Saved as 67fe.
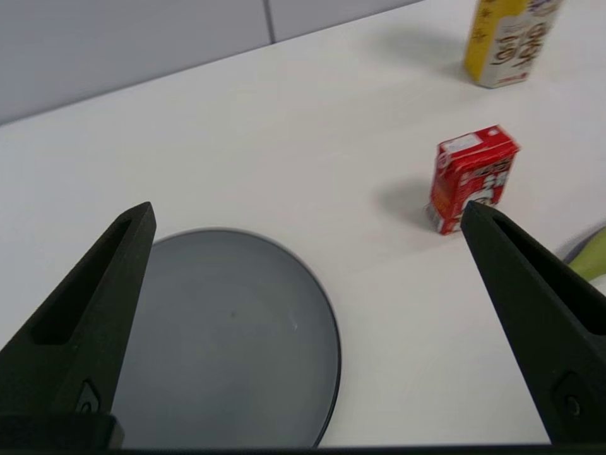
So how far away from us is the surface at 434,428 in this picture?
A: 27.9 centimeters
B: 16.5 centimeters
A

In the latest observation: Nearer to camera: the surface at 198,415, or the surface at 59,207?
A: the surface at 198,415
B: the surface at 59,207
A

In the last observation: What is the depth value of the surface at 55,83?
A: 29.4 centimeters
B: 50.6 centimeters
B

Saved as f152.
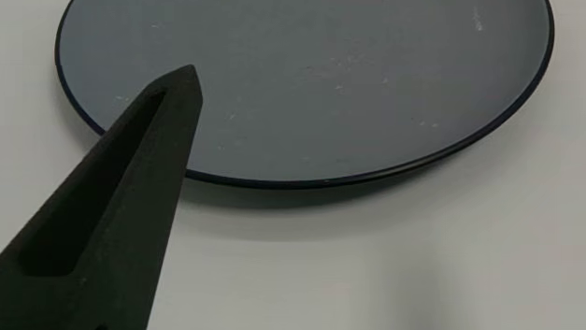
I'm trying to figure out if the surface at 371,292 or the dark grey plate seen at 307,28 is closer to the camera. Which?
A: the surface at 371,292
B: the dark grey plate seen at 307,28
A

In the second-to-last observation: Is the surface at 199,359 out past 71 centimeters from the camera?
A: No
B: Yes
A

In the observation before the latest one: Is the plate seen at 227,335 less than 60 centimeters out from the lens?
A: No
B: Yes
B

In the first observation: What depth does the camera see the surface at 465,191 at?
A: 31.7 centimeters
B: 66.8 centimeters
A

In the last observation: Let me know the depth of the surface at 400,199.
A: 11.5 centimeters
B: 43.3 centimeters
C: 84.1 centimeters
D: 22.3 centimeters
D

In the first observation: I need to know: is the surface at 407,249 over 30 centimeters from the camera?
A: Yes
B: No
A

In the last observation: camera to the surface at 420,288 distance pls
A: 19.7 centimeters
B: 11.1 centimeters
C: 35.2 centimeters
A

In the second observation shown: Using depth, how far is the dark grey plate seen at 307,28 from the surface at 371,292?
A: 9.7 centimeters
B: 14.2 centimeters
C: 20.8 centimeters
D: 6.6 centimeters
B

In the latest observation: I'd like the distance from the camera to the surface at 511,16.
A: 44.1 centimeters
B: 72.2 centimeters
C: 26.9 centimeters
C

